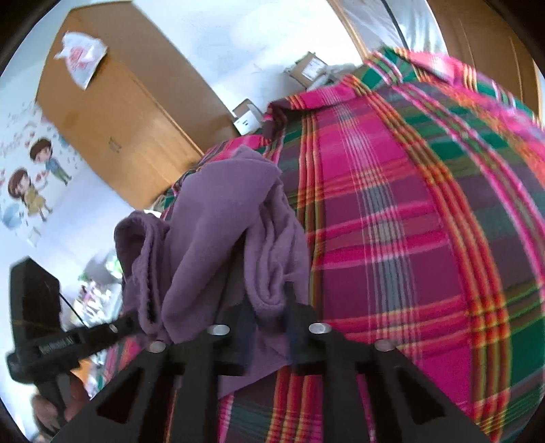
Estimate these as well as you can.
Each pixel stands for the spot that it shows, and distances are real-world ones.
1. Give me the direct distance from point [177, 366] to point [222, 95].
159.8 cm
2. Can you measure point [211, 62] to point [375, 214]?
151.7 cm
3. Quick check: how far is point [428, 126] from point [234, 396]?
35.7 cm
